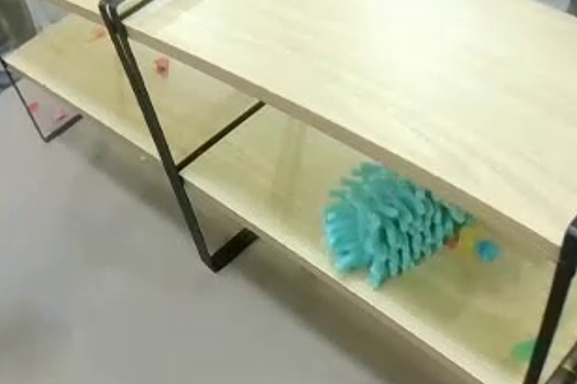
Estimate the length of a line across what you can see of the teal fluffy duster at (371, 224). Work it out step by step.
Physical size ≈ 9.0 cm
Opposite edges: (332, 202), (427, 256)
Size in pixels = √((427 − 332)² + (256 − 202)²) = 109 px
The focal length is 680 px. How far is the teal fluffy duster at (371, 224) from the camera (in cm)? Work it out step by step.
Depth = focal length × physical size ÷ size in pixels = 680 × 9.0 ÷ 109 = 56.1 cm
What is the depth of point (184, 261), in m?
0.82
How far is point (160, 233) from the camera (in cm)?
85.3
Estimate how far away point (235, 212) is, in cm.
63.0
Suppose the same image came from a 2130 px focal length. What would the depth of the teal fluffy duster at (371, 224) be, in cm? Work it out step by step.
Depth = focal length × physical size ÷ size in pixels = 2130 × 9.0 ÷ 109 = 175.9 cm
